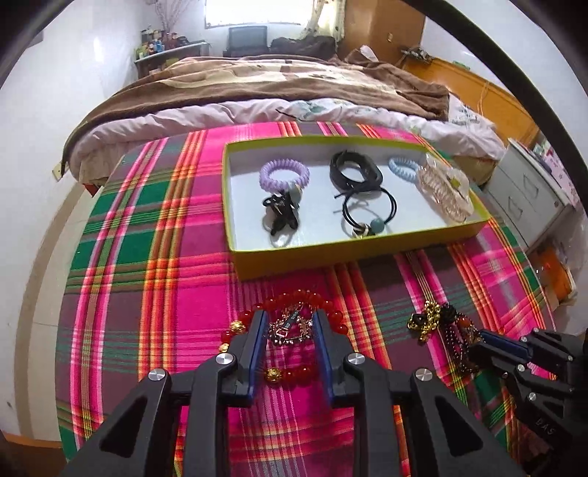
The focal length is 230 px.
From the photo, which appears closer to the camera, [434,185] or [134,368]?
[134,368]

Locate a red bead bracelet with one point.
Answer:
(294, 374)

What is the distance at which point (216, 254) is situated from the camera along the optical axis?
17.3 centimetres

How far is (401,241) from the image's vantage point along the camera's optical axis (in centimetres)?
16.7

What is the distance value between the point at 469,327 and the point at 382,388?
5.38 inches

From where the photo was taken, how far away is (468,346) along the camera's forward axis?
4.96 inches

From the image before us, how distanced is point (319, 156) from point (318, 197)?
0.070m

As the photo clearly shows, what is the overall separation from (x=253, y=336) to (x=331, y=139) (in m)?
0.234

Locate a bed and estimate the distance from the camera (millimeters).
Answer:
[257,88], 596 millimeters

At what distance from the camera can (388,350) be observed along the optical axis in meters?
0.137

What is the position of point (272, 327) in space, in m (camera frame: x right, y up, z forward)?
(-0.012, -0.046, 0.142)

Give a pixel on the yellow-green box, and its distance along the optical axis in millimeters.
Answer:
(331,253), 154 millimeters

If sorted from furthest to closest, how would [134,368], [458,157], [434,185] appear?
[458,157] → [434,185] → [134,368]

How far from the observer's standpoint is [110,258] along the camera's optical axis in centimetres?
16.0

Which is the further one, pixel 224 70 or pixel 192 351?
pixel 224 70

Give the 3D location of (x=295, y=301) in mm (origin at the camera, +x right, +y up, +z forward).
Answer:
(3, -30, 151)

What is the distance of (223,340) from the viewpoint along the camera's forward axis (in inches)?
5.21

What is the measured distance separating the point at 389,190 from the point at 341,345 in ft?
0.672

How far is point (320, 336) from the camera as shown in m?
0.097

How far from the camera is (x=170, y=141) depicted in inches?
11.11
